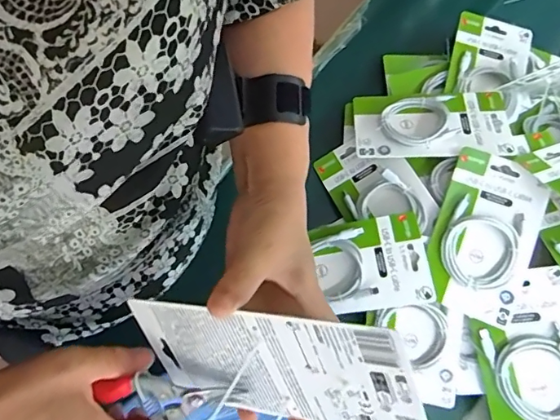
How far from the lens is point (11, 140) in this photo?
7.22 inches

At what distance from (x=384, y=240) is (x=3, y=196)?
1.508 feet

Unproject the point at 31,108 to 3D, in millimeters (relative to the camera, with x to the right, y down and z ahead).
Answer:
(-98, -40, 183)

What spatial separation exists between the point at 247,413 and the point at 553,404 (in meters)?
0.360

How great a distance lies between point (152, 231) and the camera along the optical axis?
1.006 feet

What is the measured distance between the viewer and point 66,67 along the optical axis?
7.14 inches

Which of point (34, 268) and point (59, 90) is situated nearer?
point (59, 90)

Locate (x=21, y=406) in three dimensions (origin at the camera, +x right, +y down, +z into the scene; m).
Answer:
(-0.160, 0.121, 0.301)

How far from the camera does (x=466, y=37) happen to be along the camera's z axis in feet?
2.218

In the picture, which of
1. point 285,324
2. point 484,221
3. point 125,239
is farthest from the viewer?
point 484,221

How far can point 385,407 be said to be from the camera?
28.7 cm

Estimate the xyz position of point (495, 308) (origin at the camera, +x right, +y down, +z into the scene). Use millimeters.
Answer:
(229, 104, 562)

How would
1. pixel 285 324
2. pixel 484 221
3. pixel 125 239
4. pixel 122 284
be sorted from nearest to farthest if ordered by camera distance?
pixel 285 324 → pixel 125 239 → pixel 122 284 → pixel 484 221

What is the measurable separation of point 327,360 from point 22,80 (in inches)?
8.20

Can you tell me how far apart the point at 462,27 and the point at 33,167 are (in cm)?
63.9

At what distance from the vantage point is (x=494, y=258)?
1.858 ft

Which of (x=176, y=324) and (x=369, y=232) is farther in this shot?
(x=369, y=232)

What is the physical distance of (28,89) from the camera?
179mm

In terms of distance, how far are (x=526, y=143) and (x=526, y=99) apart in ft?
0.368

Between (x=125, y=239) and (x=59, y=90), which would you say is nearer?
(x=59, y=90)

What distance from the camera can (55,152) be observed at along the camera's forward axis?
196 mm

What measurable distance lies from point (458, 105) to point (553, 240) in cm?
19.6

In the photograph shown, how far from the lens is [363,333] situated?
25.4 cm
